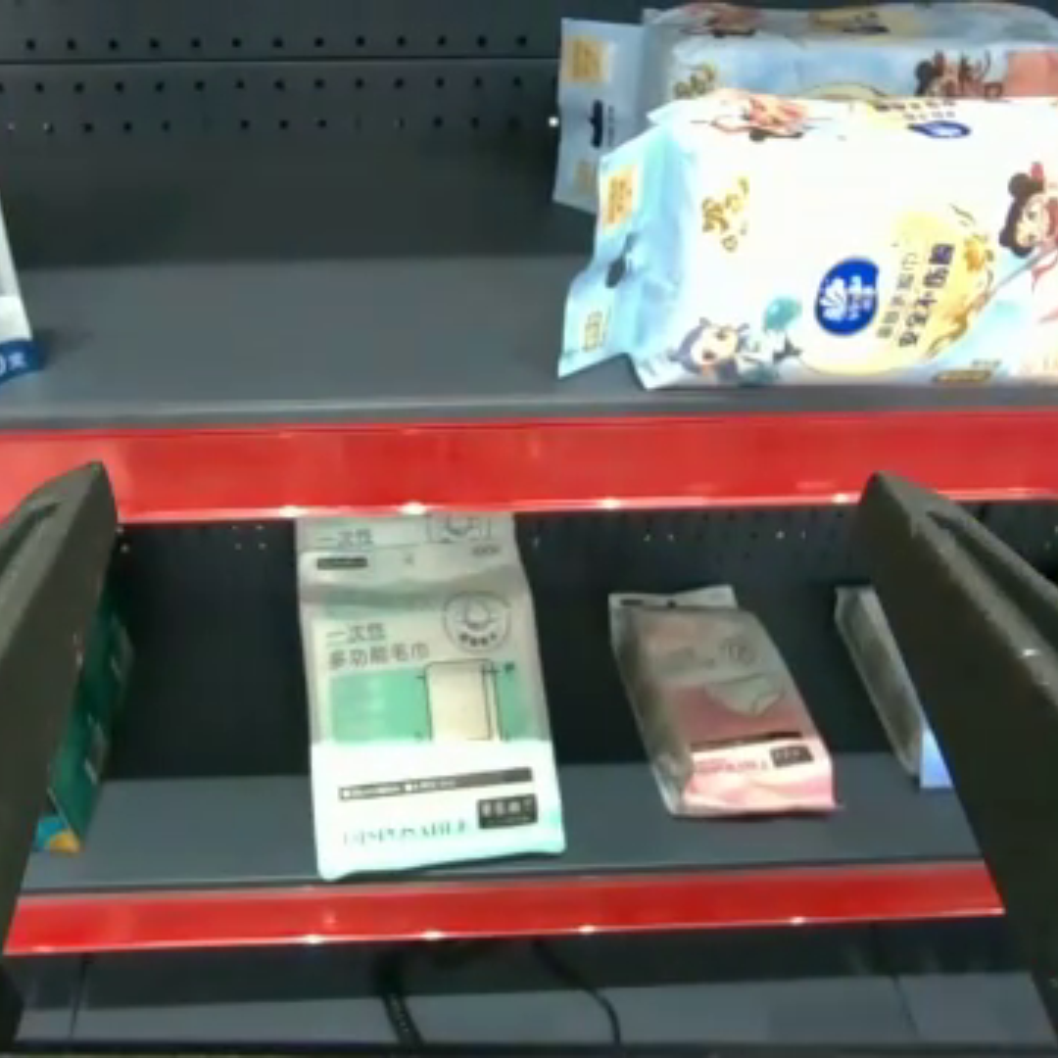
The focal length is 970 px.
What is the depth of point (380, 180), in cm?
57.6
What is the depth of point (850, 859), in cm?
70.2
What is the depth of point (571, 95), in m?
0.513
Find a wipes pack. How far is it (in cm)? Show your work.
Position in the image: (894, 239)
Endpoints: (898, 384), (903, 102)
Size in pixels = √((903 - 898)² + (384 - 102)²) = 282 px
Real size ≈ 11.2 cm
Distance = focal length · real size / size in pixels = 970 · 11.2 / 282 = 38.5 cm
